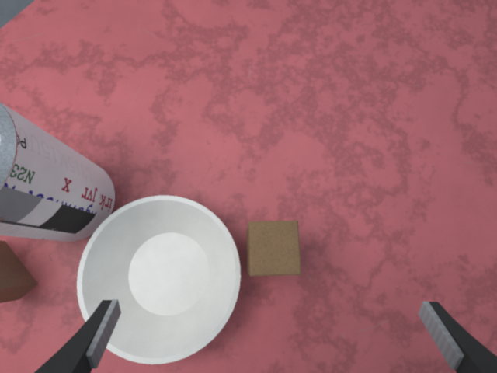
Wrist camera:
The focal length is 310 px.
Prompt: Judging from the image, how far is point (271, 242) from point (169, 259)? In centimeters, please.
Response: around 10.0cm

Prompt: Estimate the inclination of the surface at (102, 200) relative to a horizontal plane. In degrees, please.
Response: around 90 degrees

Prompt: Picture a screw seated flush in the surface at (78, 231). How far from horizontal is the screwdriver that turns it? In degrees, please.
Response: around 0 degrees

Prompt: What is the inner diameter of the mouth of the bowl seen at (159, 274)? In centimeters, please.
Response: around 10.4cm

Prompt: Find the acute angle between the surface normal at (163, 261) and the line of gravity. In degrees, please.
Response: around 0 degrees

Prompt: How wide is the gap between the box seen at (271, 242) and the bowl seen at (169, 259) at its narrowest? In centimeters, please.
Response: around 0.6cm

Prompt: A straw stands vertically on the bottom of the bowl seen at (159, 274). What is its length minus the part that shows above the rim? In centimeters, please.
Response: around 2.9cm

